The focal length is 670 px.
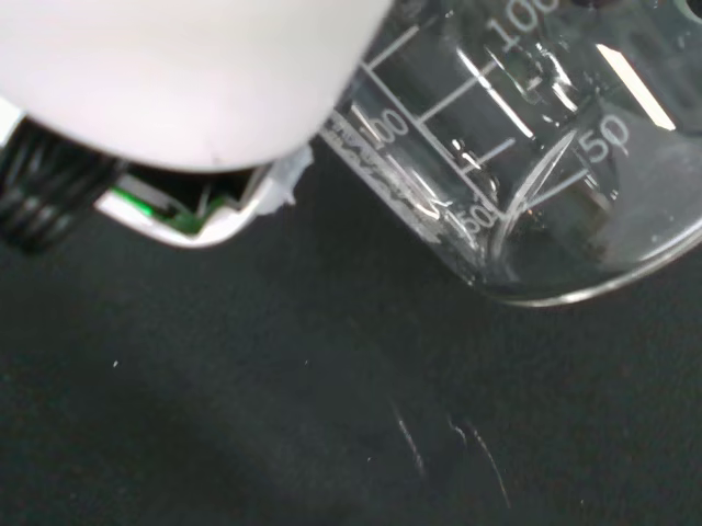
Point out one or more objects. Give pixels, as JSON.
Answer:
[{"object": "held beaker", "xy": [527, 153]}]

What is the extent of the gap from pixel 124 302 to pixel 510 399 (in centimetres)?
14.6

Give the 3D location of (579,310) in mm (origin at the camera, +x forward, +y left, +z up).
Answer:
(288, -97, -20)

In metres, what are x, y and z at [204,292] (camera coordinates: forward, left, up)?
(0.207, 0.046, -0.009)

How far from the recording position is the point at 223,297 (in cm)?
21.0

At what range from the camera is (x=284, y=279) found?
0.22 m

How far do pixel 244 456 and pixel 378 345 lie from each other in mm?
60

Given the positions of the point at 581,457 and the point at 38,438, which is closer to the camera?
the point at 38,438

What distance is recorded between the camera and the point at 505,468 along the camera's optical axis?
247 millimetres

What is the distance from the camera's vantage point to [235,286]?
0.21 m

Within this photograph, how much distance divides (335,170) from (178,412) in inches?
3.98

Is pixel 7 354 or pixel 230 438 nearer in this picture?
pixel 7 354

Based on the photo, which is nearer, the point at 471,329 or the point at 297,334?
the point at 297,334

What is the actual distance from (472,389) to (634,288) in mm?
110

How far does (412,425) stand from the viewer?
232mm

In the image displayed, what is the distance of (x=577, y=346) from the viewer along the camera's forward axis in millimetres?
282

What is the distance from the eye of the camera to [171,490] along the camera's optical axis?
188 mm

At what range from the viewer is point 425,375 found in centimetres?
24.0
